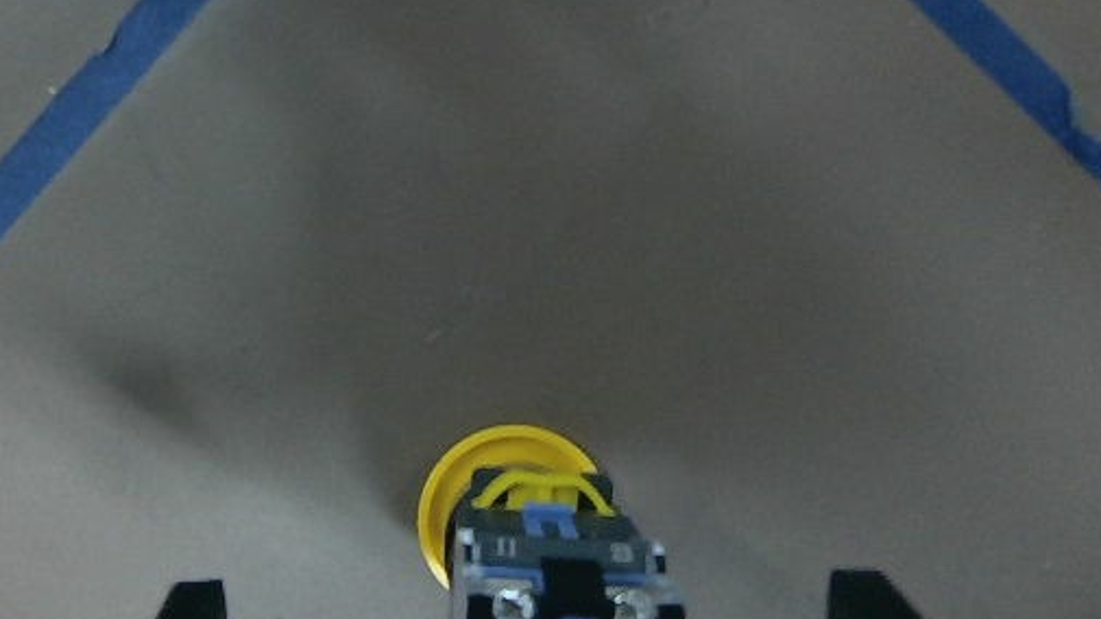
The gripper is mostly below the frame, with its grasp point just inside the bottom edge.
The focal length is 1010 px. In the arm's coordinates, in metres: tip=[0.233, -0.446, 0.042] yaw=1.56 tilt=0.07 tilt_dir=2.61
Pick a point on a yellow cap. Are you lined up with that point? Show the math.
Yellow cap: at (502, 445)
Where the gripper would land: (520, 599)
Gap right in the image ≈ 0.001 m
Gap up in the image ≈ 0.014 m
Image right, in the arm's axes = (cos(yaw), sin(yaw)) = (cos(1.56), sin(1.56)) = (0.011, 1.000)
Image up, in the arm's axes = (-sin(yaw), cos(yaw)) = (-1.000, 0.011)
Move = gap right × image right + gap up × image up = 0.001 × (0.011, 1.000) + 0.014 × (-1.000, 0.011) = (-0.014, 0.001) m
Goal = tip + move = (0.233, -0.446) + (-0.014, 0.001) = (0.219, -0.445) m
Distance to move = √((-0.014)² + 0.001²) = 0.014 m
Lined up (within 0.02 m)? 0.014 < 0.02, so yes
